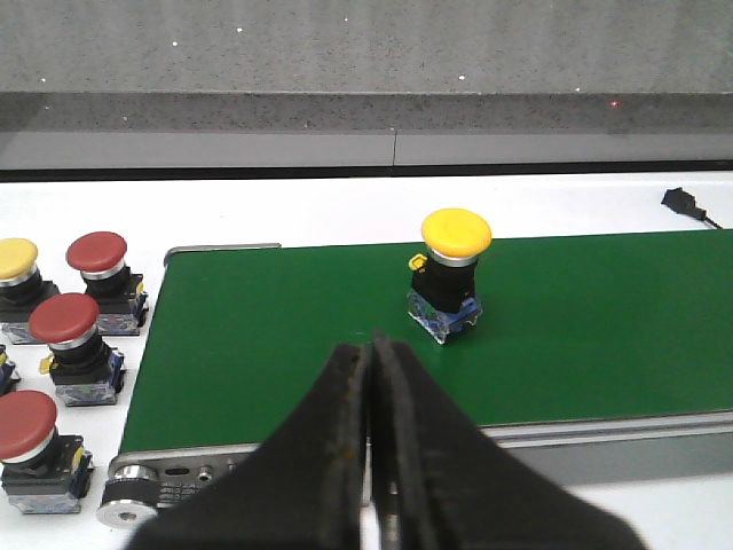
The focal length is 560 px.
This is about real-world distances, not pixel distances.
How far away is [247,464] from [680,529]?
0.344 meters

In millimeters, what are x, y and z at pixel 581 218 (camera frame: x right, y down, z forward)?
(204, -30, 539)

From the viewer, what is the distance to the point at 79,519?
1.052ft

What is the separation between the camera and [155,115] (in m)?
0.523

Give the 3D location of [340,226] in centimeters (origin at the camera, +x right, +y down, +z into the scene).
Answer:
(-2.5, -2.2, 52.1)

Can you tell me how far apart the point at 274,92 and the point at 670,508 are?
1.424 ft

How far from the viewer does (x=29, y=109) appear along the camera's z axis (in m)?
0.511

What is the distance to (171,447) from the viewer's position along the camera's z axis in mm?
278

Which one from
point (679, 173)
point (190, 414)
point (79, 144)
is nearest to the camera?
point (190, 414)

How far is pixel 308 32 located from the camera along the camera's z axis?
620 millimetres

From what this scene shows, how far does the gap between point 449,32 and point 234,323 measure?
444mm

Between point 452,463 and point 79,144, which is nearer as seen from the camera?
point 452,463

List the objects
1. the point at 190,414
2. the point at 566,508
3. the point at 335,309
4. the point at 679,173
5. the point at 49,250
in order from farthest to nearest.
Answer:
the point at 679,173 > the point at 49,250 > the point at 335,309 > the point at 190,414 > the point at 566,508

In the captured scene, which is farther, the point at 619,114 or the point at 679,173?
the point at 679,173

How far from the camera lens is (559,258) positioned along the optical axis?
39.2 centimetres

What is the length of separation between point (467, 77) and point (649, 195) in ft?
0.723

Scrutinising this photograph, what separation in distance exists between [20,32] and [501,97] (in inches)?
19.78

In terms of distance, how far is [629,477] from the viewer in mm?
340

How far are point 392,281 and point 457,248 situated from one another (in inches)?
3.39

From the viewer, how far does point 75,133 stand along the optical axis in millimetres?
533

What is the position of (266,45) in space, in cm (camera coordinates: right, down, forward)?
(-10.6, -21.4, 59.1)

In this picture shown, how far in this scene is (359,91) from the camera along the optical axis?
20.44 inches
